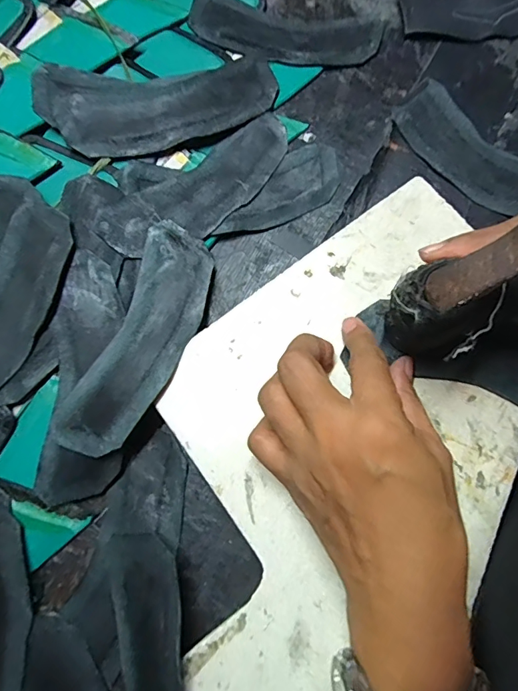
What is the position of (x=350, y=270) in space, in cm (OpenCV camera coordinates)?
(5.7, -4.7, 27.5)

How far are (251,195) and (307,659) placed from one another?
27.3cm

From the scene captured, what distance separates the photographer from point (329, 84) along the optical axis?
33.1 cm

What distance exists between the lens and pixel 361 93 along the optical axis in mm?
329

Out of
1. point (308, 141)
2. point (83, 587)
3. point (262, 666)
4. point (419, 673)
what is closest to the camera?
point (419, 673)

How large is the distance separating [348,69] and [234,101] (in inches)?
3.68

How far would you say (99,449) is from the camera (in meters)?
0.262

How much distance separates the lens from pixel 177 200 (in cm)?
30.2

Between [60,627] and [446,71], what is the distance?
44.4 centimetres

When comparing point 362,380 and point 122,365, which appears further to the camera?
point 122,365

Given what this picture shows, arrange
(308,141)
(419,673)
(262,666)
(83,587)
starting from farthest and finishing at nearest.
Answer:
(308,141)
(83,587)
(262,666)
(419,673)

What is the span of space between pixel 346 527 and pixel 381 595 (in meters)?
0.029

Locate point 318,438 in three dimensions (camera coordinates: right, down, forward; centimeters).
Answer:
(2.7, 4.2, 20.3)

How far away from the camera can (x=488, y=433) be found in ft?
0.804

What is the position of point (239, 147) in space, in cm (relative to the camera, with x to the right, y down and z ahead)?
(-1.3, -14.0, 31.4)

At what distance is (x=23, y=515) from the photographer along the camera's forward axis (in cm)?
26.8

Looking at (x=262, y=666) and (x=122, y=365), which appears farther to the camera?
(x=122, y=365)

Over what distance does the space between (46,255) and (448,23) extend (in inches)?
13.28

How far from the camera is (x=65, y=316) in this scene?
11.08 inches

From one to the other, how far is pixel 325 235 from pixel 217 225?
0.074 metres

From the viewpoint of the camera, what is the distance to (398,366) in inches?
9.60

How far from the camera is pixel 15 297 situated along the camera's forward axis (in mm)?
279
